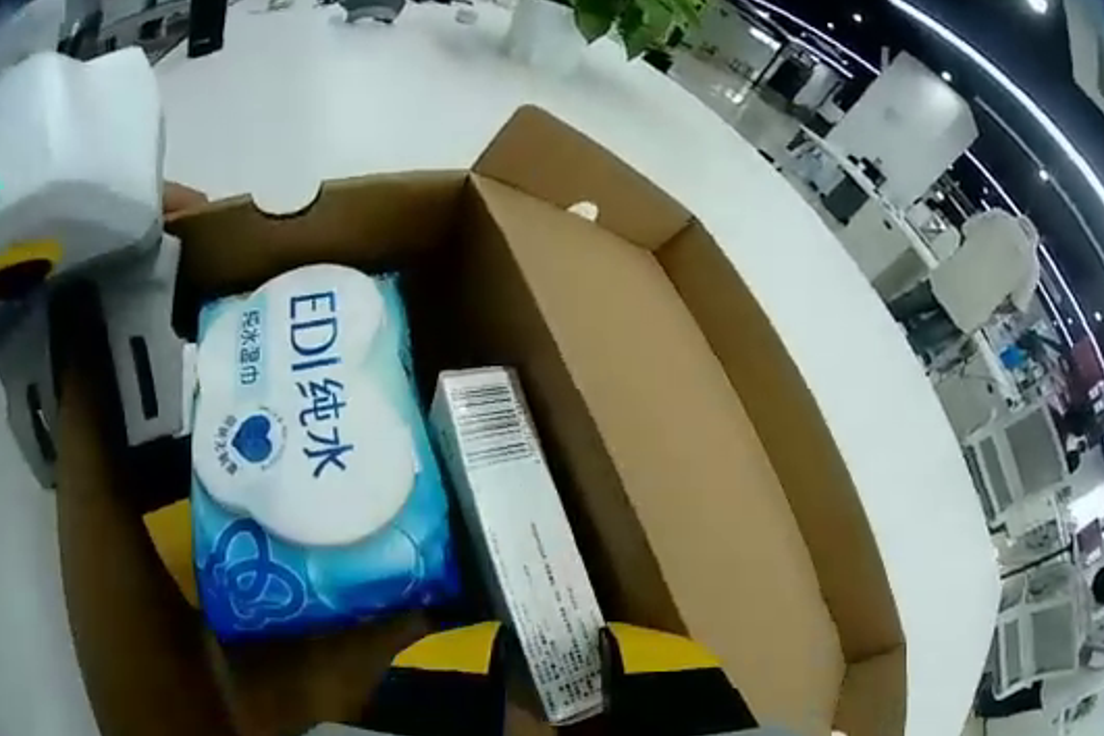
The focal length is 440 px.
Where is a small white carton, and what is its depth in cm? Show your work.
Position in the image: (529, 556)
Edge pixels: (477, 559), (569, 526)
Size in the image = sqrt((569 - 477)^2 + (559 - 526)^2) = 98 px
True size ≈ 3.0 cm
Distance from the camera = focal length * true size / size in the image = 440 * 3.0 / 98 = 13.5 cm
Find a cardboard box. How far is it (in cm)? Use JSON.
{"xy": [722, 531], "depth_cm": 14.4}
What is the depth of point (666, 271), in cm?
26.1
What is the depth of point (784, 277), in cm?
43.6
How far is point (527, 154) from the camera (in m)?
0.16
